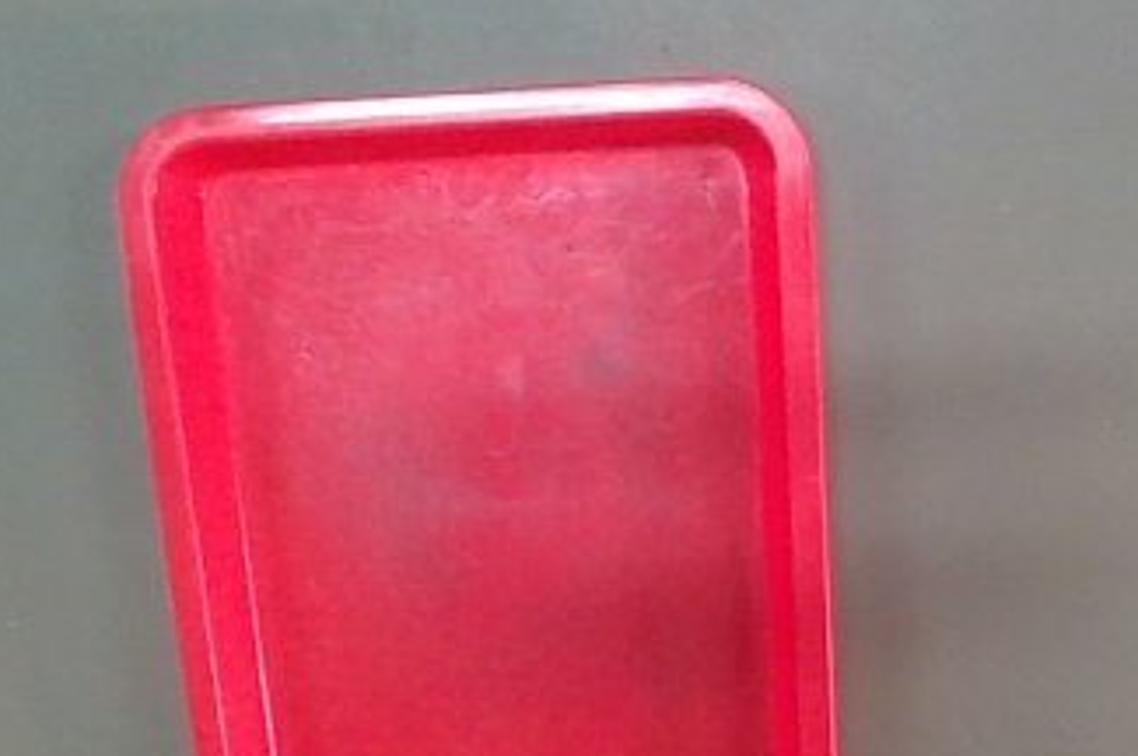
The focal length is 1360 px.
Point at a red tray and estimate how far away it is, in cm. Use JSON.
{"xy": [484, 376], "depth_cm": 55.8}
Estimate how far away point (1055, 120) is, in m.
0.542
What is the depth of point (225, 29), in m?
0.529
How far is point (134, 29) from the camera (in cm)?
52.8
